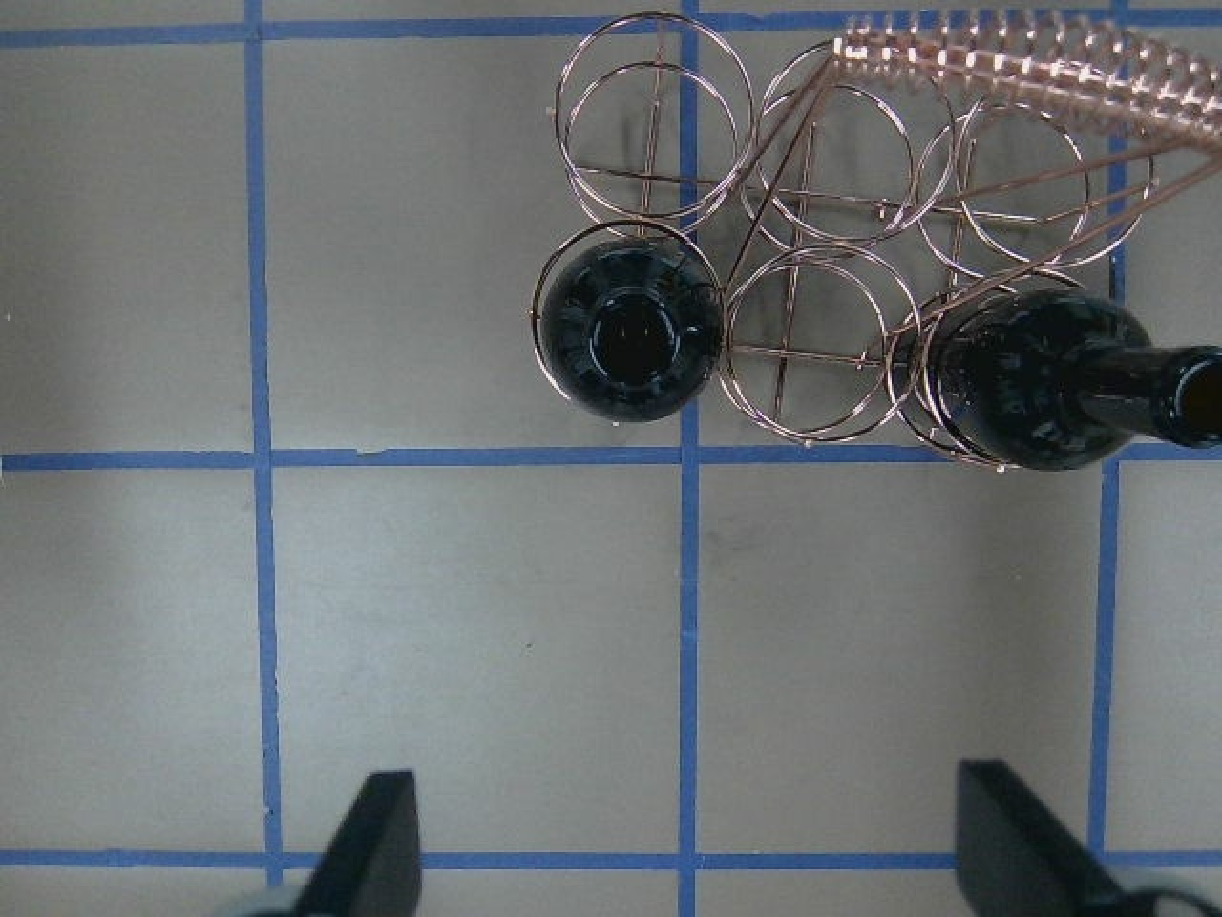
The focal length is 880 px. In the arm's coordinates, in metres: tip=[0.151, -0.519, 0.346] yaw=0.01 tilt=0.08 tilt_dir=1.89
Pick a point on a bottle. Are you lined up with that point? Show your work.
Bottle: at (1051, 377)
Spot straight below the gripper: (654, 552)
Offset right in the picture ≈ 0.142 m
Offset up in the picture ≈ 0.084 m
Picture right, in the arm's axes = (cos(yaw), sin(yaw)) = (cos(0.01), sin(0.01)) = (1.000, 0.010)
Picture up, in the arm's axes = (-sin(yaw), cos(yaw)) = (-0.010, 1.000)
Move = offset right × picture right + offset up × picture up = 0.142 × (1.000, 0.010) + 0.084 × (-0.010, 1.000) = (0.141, 0.085) m
New position = tip + move = (0.151, -0.519) + (0.141, 0.085) = (0.292, -0.434) m
Distance to move = √(0.141² + 0.085²) = 0.165 m
Lined up (within 0.02 m)? 0.165 ≥ 0.02, so no
